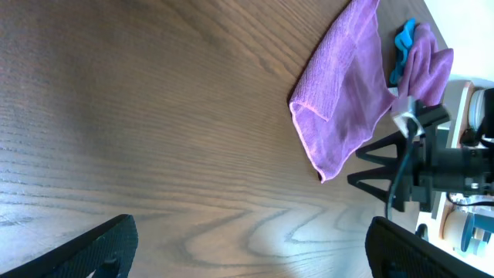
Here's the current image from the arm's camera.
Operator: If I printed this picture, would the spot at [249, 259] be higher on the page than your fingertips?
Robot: no
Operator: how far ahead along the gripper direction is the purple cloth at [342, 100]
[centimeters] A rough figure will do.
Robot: 35 centimeters
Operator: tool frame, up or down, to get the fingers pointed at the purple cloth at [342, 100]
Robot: down
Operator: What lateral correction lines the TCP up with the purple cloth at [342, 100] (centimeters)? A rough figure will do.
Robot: right: 16 centimeters
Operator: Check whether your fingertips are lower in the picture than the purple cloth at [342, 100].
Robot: yes
